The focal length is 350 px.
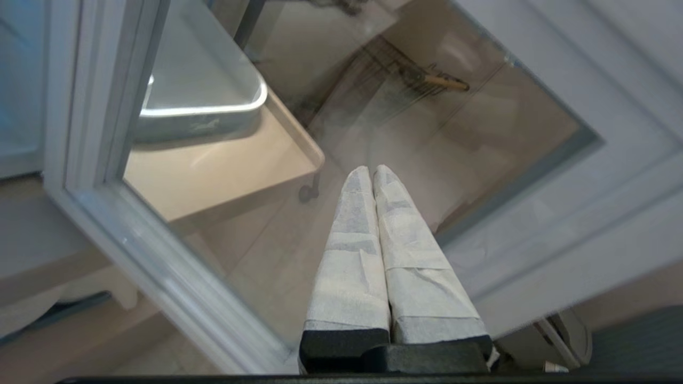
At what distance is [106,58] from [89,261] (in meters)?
0.294

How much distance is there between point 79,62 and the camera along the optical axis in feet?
0.853

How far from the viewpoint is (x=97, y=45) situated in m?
0.251

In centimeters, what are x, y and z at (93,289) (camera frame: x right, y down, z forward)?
(-49.8, 19.0, 68.8)

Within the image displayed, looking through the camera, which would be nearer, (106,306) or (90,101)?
(90,101)

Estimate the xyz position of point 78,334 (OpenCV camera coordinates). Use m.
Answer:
(-0.568, 0.299, 0.739)

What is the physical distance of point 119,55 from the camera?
0.855 ft

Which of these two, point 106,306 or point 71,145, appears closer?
point 71,145

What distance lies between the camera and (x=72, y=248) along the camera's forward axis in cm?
39.2

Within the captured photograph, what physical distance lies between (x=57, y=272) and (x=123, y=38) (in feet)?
1.035

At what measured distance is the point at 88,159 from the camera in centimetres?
33.0

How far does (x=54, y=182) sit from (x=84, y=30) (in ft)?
0.614

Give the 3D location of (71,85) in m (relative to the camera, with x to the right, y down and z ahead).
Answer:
(-0.214, -0.087, 0.273)

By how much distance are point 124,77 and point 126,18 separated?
0.176 feet

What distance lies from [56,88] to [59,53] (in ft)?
0.117

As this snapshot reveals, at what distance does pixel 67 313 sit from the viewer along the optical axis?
0.735 meters

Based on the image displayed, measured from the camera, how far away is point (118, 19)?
0.241m

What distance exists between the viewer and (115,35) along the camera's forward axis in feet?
0.815

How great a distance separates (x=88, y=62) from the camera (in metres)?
0.257

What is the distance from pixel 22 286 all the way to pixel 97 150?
0.652 ft
